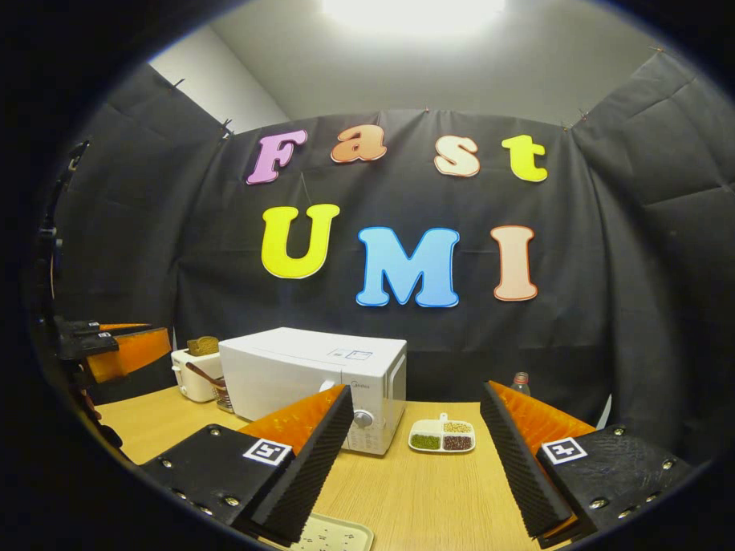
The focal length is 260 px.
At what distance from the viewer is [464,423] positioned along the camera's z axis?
0.50m

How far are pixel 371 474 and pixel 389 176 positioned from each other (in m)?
1.03

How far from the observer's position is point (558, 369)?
2.060 feet

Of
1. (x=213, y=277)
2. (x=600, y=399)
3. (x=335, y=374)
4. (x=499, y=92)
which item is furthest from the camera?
(x=499, y=92)

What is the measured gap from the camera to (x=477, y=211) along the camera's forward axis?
2.629 feet

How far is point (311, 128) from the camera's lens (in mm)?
1074

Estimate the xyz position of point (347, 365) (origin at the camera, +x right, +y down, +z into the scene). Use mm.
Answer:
(-42, 182, 438)

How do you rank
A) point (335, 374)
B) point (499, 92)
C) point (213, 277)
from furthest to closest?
point (499, 92) > point (213, 277) > point (335, 374)

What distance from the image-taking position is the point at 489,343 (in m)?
0.73

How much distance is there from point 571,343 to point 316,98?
2970 millimetres

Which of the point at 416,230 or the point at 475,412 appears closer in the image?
the point at 475,412

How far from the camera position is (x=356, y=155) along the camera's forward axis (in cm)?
97.9

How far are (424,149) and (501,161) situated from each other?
1.021ft

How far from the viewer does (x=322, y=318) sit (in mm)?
905

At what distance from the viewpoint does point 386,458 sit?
15.78 inches

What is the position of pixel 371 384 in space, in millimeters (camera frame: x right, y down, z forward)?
(-1, 212, 407)

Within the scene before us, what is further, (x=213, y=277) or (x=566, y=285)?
(x=213, y=277)

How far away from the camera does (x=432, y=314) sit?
800mm

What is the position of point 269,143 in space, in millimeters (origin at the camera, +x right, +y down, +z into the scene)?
(-542, -754, 1099)

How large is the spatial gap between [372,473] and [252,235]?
1.01 metres

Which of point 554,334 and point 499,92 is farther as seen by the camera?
point 499,92

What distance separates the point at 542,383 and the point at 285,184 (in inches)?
52.40

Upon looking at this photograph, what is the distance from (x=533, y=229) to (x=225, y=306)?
1.24 m
